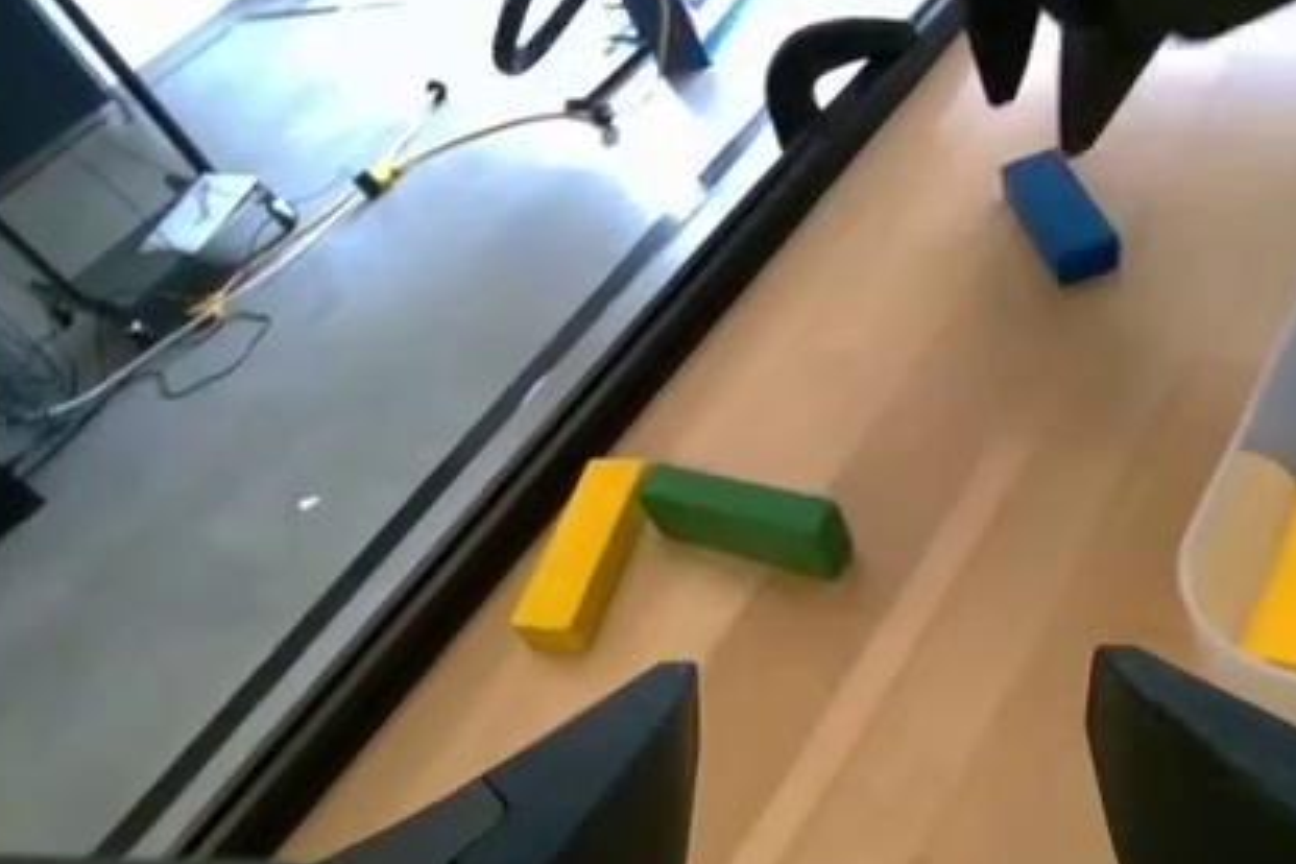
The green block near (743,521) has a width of 2.6 cm.
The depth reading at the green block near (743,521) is 33.3 cm.
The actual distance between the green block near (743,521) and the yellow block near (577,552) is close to 6.4 cm.
